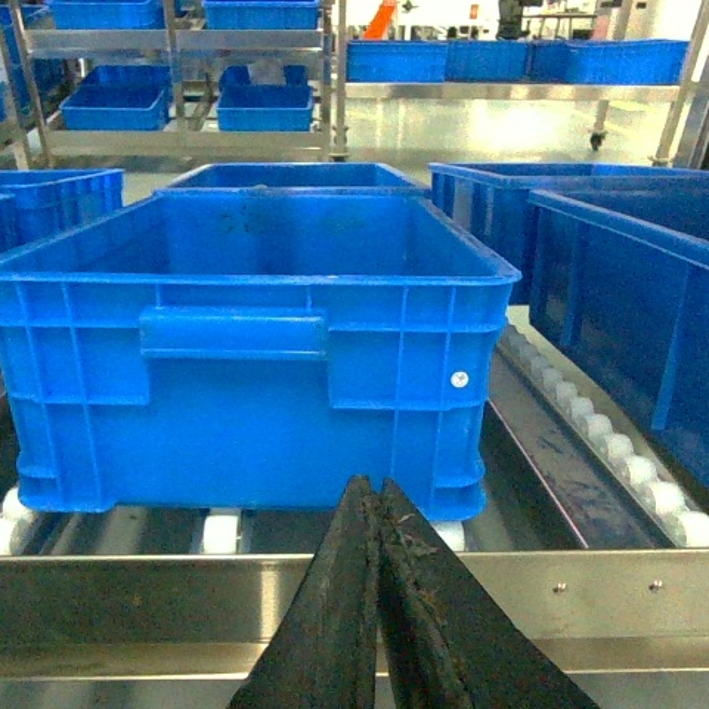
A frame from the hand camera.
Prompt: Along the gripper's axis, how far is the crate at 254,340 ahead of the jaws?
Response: ~20.9 cm

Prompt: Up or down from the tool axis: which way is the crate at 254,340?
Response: down

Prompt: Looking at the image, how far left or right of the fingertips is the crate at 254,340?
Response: 4.2 cm to the left

